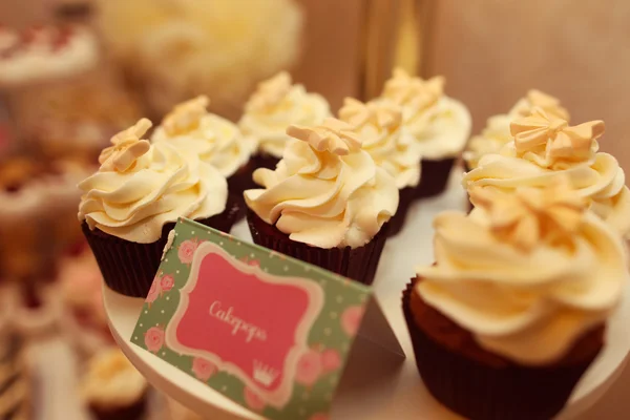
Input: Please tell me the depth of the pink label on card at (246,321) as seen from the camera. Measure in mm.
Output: 306 mm
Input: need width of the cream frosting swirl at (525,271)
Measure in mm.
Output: 68 mm
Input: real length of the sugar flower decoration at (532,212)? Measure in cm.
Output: 3.5 cm
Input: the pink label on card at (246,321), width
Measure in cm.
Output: 4.7 cm
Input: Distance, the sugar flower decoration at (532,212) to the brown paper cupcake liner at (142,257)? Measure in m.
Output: 0.168 m
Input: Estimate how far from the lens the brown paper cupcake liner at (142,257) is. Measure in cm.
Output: 37.0 cm
